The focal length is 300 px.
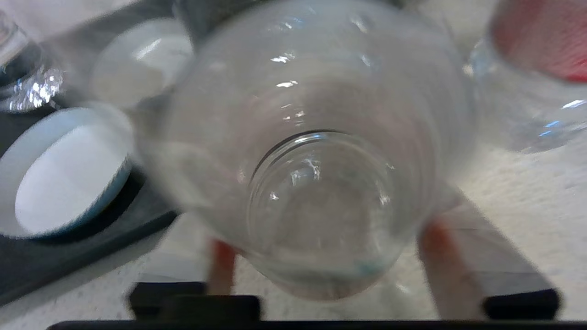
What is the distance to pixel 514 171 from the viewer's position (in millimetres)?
198

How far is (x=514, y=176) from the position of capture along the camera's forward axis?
0.196m

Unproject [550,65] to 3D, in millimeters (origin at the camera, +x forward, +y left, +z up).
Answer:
(135, -115, 46)

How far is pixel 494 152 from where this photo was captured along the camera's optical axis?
20.5 cm

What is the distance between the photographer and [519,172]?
0.197m

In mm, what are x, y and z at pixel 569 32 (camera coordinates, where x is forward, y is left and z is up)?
(120, -110, 54)

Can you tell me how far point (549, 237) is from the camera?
0.580ft

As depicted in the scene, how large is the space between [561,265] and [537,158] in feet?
0.226

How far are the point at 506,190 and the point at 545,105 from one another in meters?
0.060

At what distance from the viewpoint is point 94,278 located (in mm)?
195

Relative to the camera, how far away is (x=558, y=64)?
13.4 centimetres

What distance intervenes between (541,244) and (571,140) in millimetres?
77

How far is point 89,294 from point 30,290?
0.042 metres

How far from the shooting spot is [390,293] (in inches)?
6.64

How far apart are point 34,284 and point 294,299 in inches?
6.69

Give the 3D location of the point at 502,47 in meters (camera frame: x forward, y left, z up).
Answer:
(0.141, -0.098, 0.056)

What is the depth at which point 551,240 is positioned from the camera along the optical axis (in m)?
0.176
